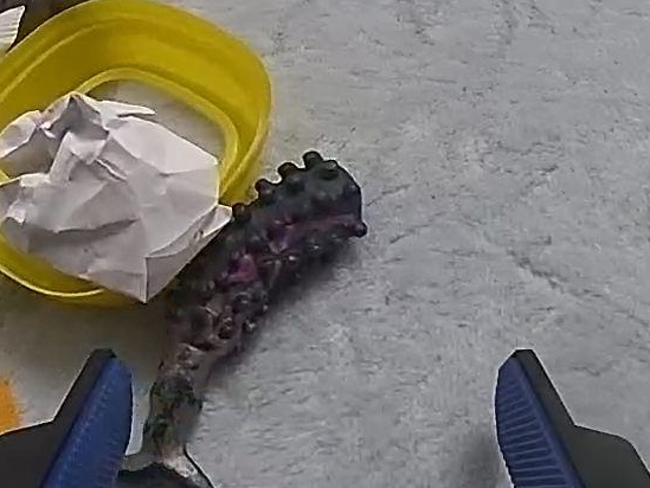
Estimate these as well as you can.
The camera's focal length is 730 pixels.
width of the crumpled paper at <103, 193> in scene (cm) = 4
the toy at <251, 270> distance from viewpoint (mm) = 136
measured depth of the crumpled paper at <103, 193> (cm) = 13
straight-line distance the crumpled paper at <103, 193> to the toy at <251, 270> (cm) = 3
